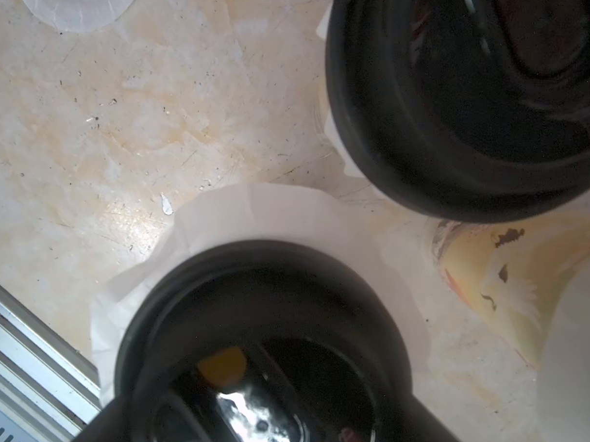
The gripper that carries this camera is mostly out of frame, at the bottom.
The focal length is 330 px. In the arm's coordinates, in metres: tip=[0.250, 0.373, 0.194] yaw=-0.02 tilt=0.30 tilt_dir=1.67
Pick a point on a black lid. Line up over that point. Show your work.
Black lid: at (262, 379)
Spot straight below the gripper: (259, 423)
Gap right in the picture ≈ 0.002 m
Gap up in the picture ≈ 0.016 m
Picture right, in the arm's axes = (cos(yaw), sin(yaw)) = (cos(-0.02), sin(-0.02)) = (1.000, -0.020)
Picture up, in the arm's axes = (-sin(yaw), cos(yaw)) = (0.020, 1.000)
Move = gap right × picture right + gap up × picture up = 0.002 × (1.000, -0.020) + 0.016 × (0.020, 1.000) = (0.002, 0.016) m
New position = tip + move = (0.250, 0.373) + (0.002, 0.016) = (0.252, 0.389) m
Distance to move = √(0.002² + 0.016²) = 0.016 m
Lined up to begin with (within 0.02 m)? 0.016 < 0.02, so yes
